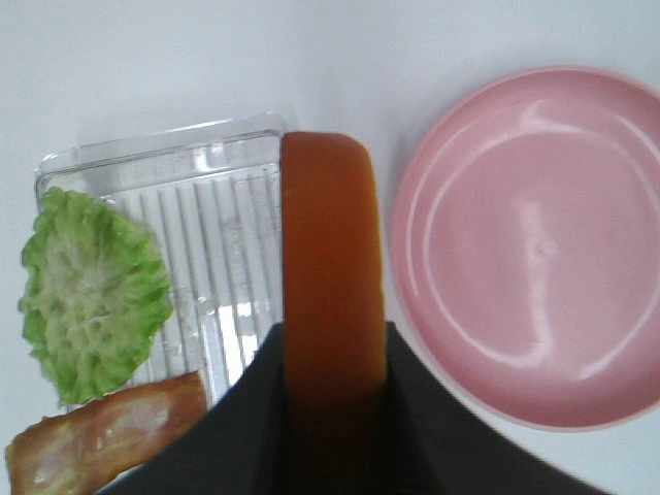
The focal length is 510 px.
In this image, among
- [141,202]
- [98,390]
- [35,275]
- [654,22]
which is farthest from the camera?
[654,22]

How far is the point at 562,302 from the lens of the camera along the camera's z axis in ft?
1.046

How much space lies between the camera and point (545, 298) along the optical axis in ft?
1.045

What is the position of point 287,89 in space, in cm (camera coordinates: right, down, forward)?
(-2.6, -8.7, 32.7)

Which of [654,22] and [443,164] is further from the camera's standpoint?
[654,22]

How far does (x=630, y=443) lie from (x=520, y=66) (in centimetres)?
24.9

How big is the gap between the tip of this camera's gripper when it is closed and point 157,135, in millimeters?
196

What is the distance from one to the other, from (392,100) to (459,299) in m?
0.133

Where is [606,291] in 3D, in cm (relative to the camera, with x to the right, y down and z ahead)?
(17.4, 4.1, 32.0)

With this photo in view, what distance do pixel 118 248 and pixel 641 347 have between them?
0.324m

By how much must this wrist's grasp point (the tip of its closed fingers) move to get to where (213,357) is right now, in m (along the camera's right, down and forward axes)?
(-0.069, 0.049, 0.189)

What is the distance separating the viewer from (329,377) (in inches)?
3.29

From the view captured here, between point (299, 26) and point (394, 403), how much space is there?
11.53 inches

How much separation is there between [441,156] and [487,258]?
70 millimetres

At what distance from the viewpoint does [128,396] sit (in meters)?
0.298

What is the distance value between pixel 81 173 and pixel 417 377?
0.789 feet

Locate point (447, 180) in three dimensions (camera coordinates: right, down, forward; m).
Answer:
(0.074, -0.028, 0.319)

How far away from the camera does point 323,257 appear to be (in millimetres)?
85

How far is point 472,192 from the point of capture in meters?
0.321

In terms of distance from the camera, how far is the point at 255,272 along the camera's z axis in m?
0.315

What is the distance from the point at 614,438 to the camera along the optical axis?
1.049 ft

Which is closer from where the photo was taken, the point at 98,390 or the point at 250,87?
the point at 98,390

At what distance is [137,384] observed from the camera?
1.004 feet

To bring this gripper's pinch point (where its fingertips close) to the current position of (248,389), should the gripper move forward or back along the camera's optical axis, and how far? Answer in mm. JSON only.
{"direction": "back", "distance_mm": 33}

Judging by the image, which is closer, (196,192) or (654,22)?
(196,192)

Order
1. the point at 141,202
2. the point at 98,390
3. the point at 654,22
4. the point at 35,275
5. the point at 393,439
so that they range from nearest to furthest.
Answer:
the point at 393,439
the point at 35,275
the point at 98,390
the point at 141,202
the point at 654,22

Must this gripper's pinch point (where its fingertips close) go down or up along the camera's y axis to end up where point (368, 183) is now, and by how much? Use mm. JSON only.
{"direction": "up", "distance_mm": 39}
